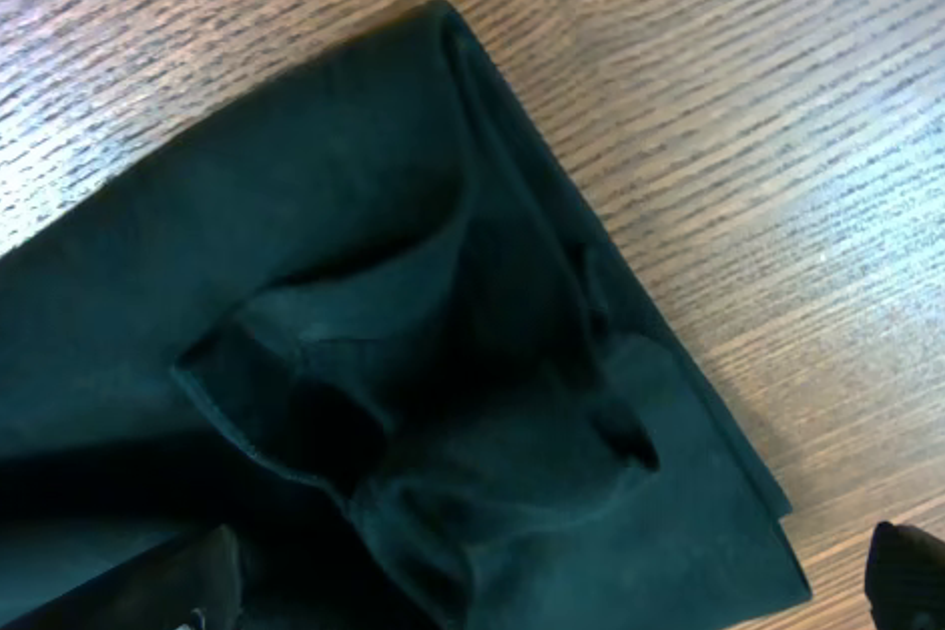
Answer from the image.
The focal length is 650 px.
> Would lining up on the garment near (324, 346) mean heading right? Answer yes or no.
No
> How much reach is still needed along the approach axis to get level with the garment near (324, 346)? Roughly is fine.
The garment near (324, 346): 4 cm.
